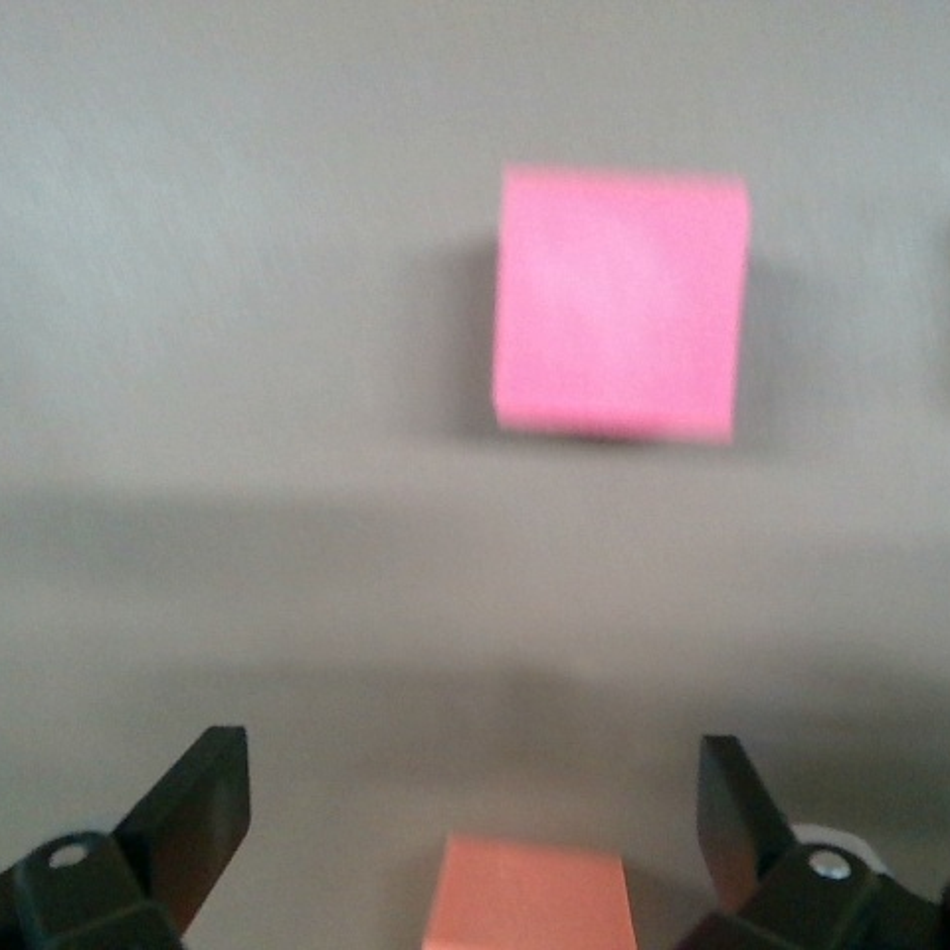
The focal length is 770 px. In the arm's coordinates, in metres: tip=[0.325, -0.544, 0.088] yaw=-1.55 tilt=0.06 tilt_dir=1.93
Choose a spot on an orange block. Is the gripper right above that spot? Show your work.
Orange block: pixel (509, 895)
Going straight down, the gripper lands at: (507, 637)
Gap right in the picture ≈ 0.001 m
Gap up in the picture ≈ -0.074 m
Picture right, in the arm's axes = (cos(yaw), sin(yaw)) = (cos(-1.55), sin(-1.55)) = (0.021, -1.000)
Picture up, in the arm's axes = (-sin(yaw), cos(yaw)) = (1.000, 0.021)
Move = gap right * picture right + gap up * picture up = 0.001 * (0.021, -1.000) + (-0.074) * (1.000, 0.021) = (-0.074, -0.003) m
Goal = tip + move = (0.325, -0.544) + (-0.074, -0.003) = (0.251, -0.547) m
Length of the move = sqrt((-0.074)^2 + (-0.003)^2) = 0.074 m
Lined up (within 0.02 m)? 0.074 >= 0.02, so no
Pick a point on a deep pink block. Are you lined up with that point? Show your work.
Deep pink block: pixel (620, 301)
Going straight down, the gripper lands at: (507, 637)
Gap right in the picture ≈ 0.033 m
Gap up in the picture ≈ 0.103 m
Picture right, in the arm's axes = (cos(yaw), sin(yaw)) = (cos(-1.55), sin(-1.55)) = (0.021, -1.000)
Picture up, in the arm's axes = (-sin(yaw), cos(yaw)) = (1.000, 0.021)
Move = gap right * picture right + gap up * picture up = 0.033 * (0.021, -1.000) + 0.103 * (1.000, 0.021) = (0.104, -0.031) m
Goal = tip + move = (0.325, -0.544) + (0.104, -0.031) = (0.429, -0.575) m
Length of the move = sqrt(0.104^2 + (-0.031)^2) = 0.109 m
Lined up (within 0.02 m)? 0.109 >= 0.02, so no
